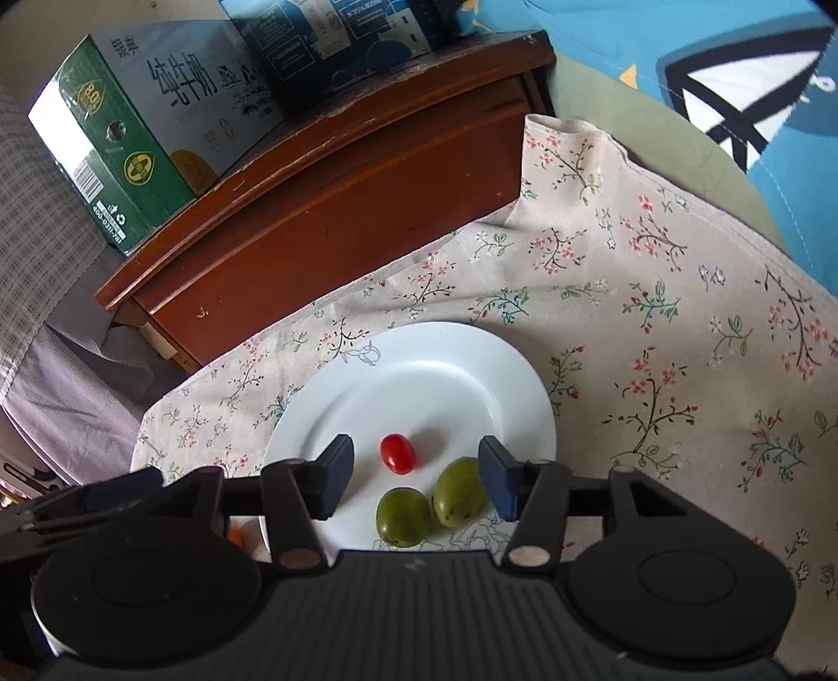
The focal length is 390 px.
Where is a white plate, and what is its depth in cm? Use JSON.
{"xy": [440, 384], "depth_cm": 26.1}
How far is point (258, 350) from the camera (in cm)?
38.8
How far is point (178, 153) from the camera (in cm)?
25.1
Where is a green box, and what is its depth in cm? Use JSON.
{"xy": [150, 112], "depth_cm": 21.9}
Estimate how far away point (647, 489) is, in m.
0.073
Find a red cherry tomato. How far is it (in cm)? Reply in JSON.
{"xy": [397, 450], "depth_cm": 22.7}
